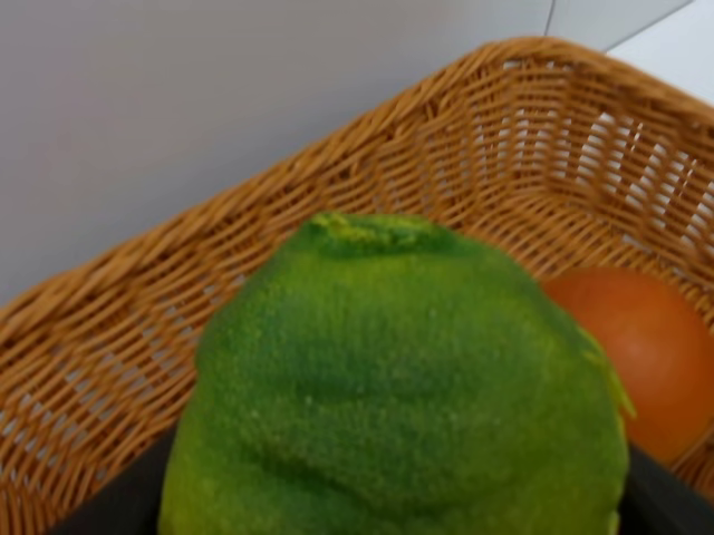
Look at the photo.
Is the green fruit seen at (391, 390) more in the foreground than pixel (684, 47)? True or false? True.
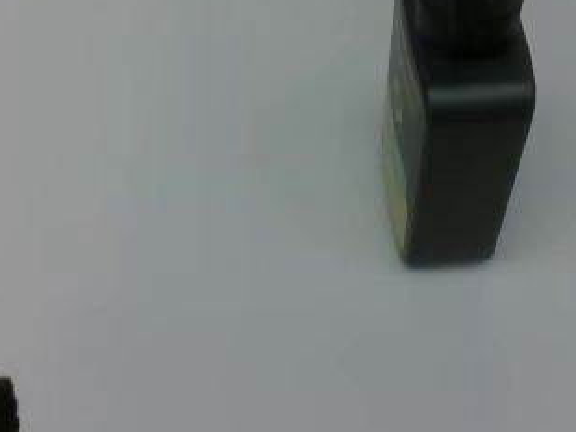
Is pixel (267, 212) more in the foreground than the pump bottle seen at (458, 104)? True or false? False.
